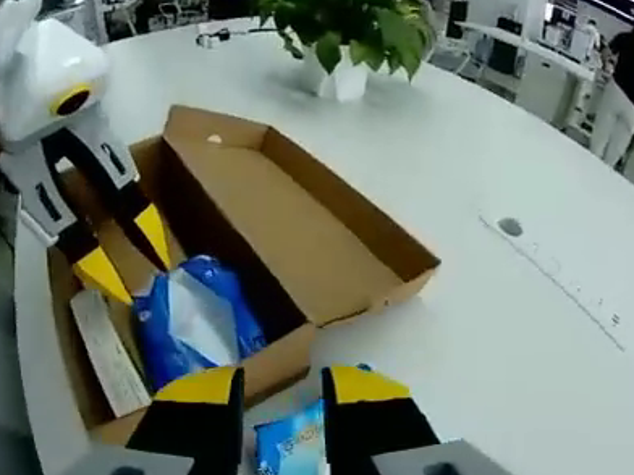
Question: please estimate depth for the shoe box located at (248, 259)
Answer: Somewhere near 25.1 cm.

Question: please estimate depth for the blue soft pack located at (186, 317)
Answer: Somewhere near 23.2 cm.

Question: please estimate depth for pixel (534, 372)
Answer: Somewhere near 27.4 cm.

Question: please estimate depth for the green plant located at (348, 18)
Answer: Somewhere near 51.7 cm.

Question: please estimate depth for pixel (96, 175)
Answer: Somewhere near 19.9 cm.

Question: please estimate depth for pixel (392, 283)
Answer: Somewhere near 30.8 cm.

